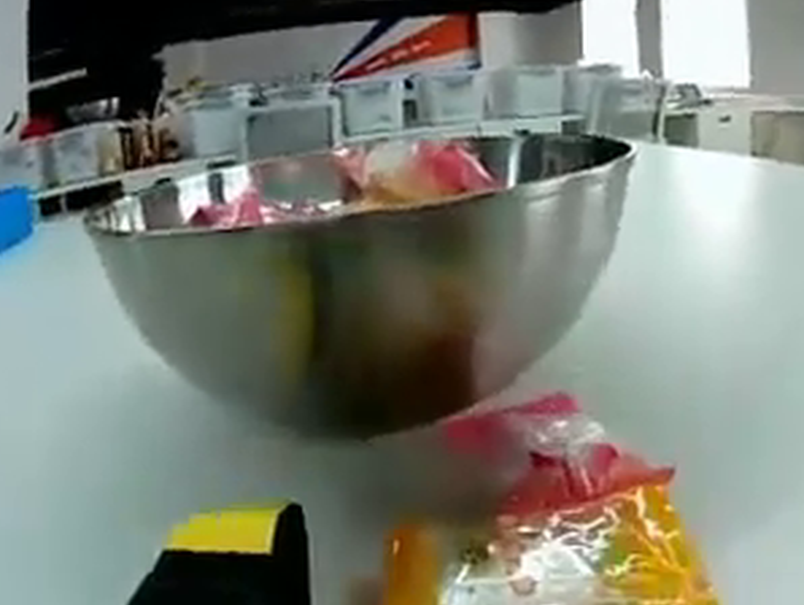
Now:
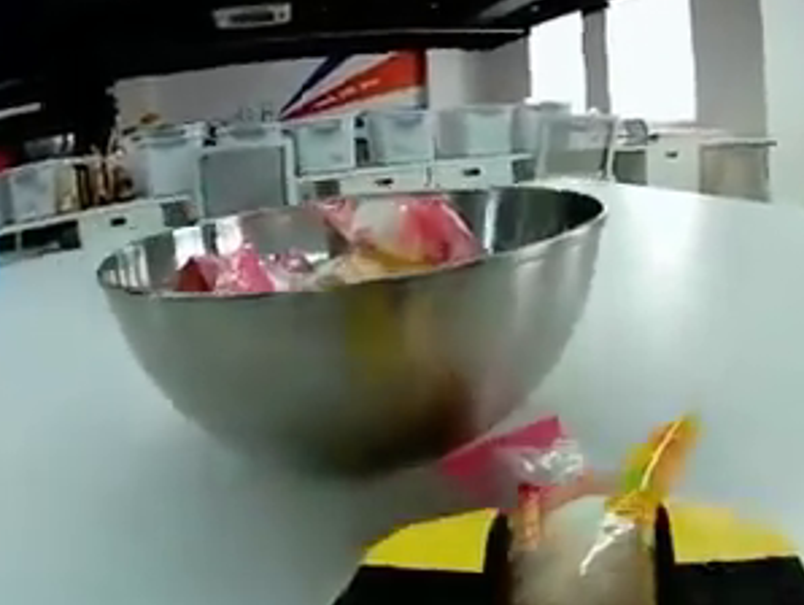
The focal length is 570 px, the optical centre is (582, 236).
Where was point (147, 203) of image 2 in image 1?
[192, 164]
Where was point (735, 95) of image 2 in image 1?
[789, 63]
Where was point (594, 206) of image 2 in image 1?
[622, 148]
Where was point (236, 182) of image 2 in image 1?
[282, 142]
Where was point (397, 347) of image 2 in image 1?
[382, 286]
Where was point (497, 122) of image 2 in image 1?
[549, 83]
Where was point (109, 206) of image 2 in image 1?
[154, 167]
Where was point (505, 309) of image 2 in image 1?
[513, 250]
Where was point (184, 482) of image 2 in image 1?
[185, 435]
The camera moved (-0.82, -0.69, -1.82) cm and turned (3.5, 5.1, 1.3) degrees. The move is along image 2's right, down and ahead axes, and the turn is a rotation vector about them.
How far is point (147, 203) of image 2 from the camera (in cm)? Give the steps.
Match in image 1: (192, 164)
Lens distortion: too large to triangulate
Depth by eye: about 177.0 cm
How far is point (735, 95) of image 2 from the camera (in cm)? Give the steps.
Match in image 1: (789, 63)
Lens distortion: too large to triangulate
Depth by eye: about 417.2 cm
